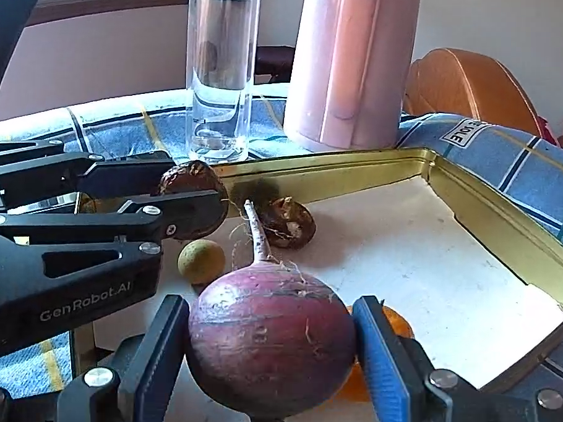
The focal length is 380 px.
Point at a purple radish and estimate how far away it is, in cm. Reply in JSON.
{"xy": [271, 339], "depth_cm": 9.3}
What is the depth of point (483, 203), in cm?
26.7
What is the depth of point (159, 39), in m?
1.80
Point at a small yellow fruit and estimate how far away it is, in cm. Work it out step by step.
Pixel: (201, 261)
Endpoints: (182, 275), (220, 247)
Size in the image = sqrt((220 - 182)^2 + (275 - 247)^2) = 47 px
Real size ≈ 2.7 cm
Depth = focal length * real size / size in the image = 380 * 2.7 / 47 = 21.8 cm
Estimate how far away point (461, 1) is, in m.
1.88
